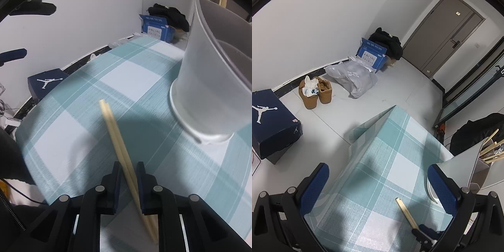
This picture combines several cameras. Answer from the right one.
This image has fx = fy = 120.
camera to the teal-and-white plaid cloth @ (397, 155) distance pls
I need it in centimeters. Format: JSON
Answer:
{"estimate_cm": 24.9}
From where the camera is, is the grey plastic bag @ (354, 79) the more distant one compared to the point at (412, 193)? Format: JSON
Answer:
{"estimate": true}
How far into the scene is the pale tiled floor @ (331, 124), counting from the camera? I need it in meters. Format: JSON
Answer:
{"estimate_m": 0.669}
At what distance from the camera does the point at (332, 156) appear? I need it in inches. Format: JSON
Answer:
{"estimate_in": 22.7}
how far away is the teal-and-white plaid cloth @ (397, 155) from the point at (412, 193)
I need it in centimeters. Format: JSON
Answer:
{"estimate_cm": 9.1}
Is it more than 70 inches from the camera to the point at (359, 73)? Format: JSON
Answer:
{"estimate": false}
